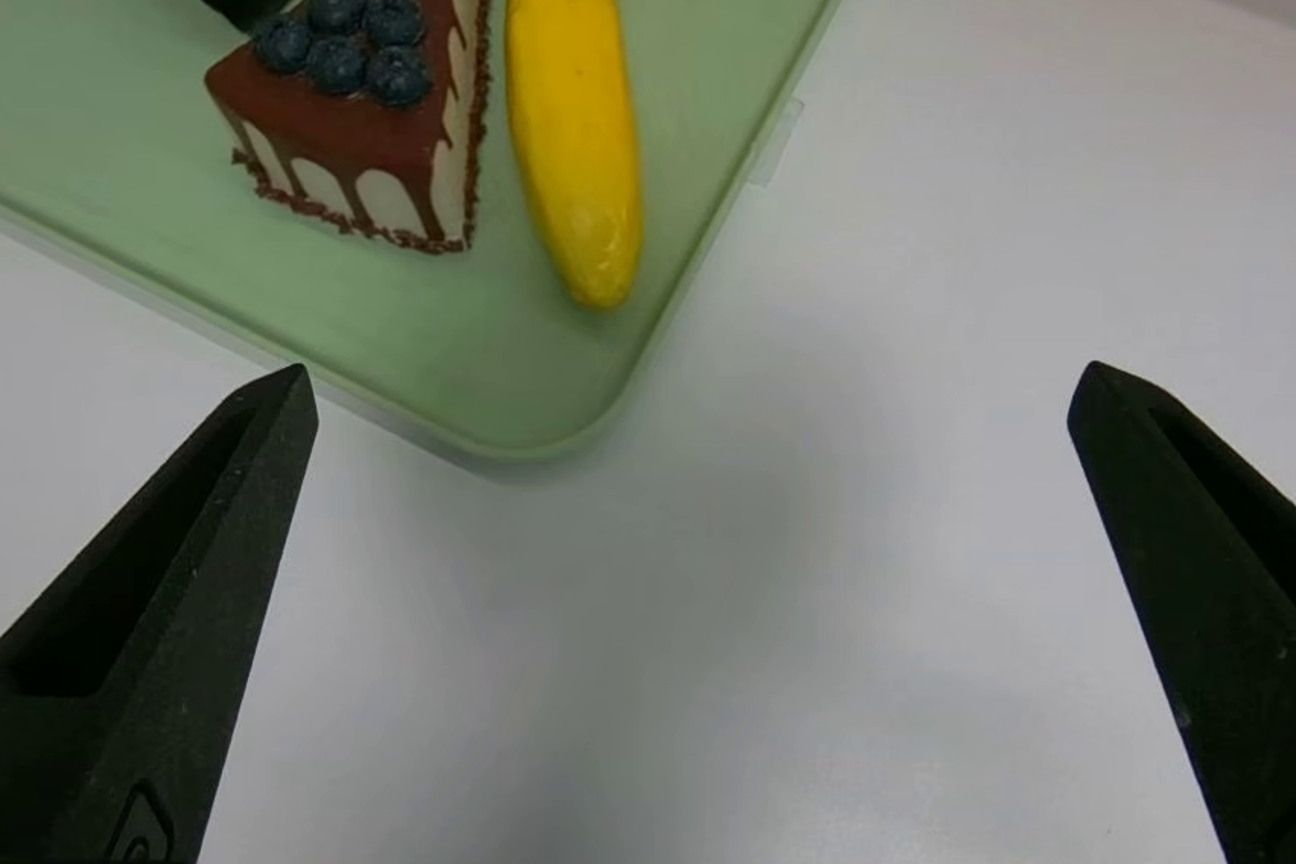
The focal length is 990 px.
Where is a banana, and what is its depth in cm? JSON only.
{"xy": [572, 117], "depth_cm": 25.6}
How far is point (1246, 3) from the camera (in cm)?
29.5
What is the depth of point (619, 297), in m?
0.26
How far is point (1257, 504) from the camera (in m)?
0.09
